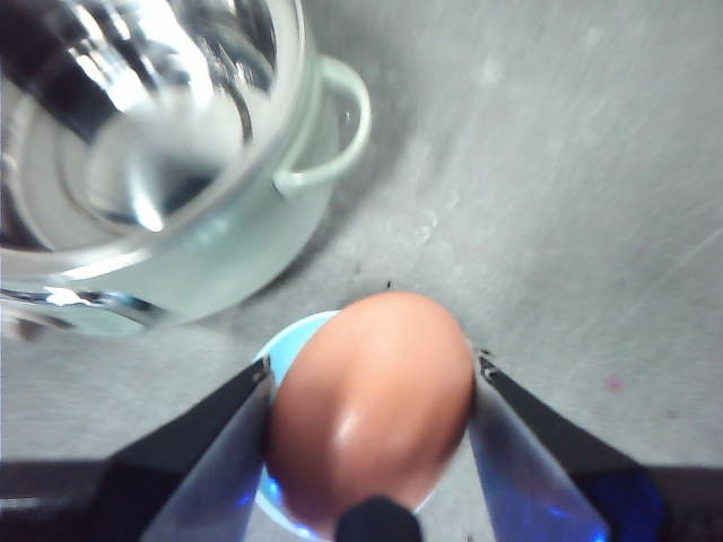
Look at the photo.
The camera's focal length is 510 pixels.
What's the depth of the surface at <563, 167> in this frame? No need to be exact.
Estimated at 37 cm.

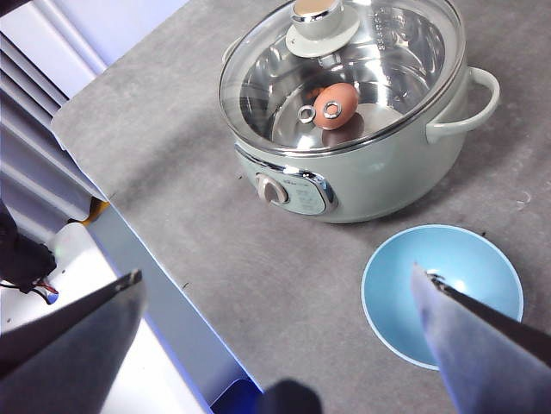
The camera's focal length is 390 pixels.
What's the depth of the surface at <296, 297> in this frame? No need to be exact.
Estimated at 41 cm.

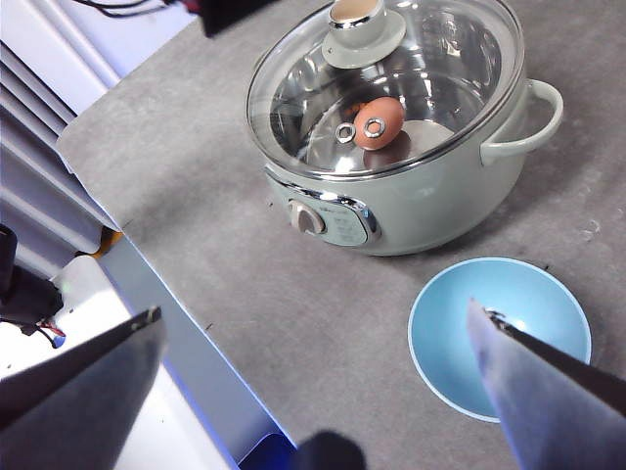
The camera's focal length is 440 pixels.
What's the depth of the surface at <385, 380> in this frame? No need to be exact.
Estimated at 37 cm.

